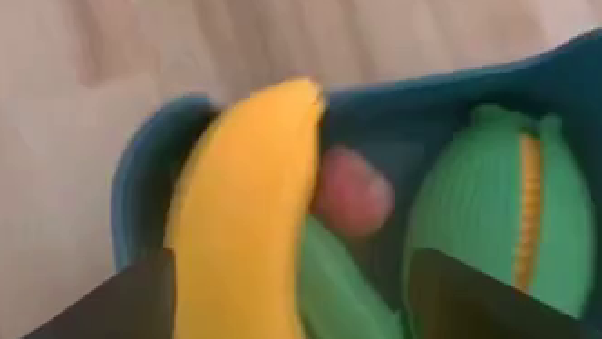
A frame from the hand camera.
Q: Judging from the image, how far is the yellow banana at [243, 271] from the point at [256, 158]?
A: approximately 25 millimeters
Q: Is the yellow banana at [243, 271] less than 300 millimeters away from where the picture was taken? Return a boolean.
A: true
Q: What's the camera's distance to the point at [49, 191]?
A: approximately 185 millimeters
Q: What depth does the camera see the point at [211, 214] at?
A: approximately 130 millimeters
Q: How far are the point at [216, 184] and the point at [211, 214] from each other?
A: approximately 7 millimeters
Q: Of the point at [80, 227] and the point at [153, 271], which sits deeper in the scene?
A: the point at [80, 227]
